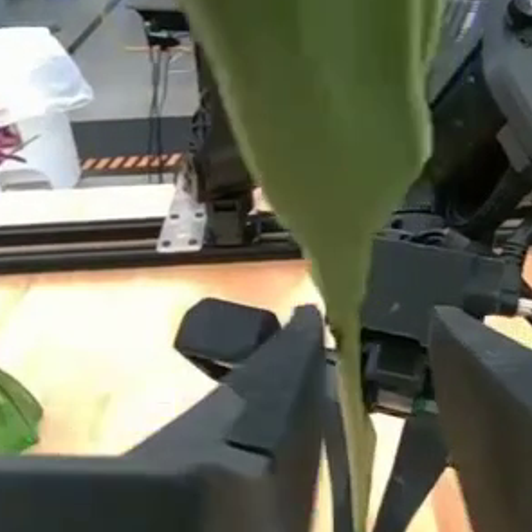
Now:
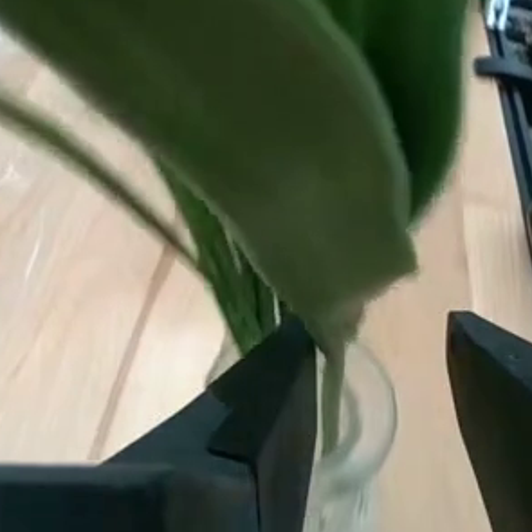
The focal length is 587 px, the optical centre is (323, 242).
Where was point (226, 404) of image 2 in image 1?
on the gripper
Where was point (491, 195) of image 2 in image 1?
out of view
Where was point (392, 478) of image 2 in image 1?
out of view
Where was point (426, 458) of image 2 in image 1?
out of view
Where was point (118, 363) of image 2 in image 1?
out of view
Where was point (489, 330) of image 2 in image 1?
on the gripper
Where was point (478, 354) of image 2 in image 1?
on the gripper
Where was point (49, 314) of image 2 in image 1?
out of view
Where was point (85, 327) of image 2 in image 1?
out of view
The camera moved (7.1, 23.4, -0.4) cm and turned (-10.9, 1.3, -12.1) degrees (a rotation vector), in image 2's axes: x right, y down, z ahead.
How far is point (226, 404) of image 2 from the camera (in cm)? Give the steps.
Match in image 1: it moves with the camera, so can't triangulate
Depth ≈ 6.9 cm
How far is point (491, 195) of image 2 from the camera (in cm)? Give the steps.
Match in image 1: out of view, so can't triangulate
Depth ≈ 42.7 cm
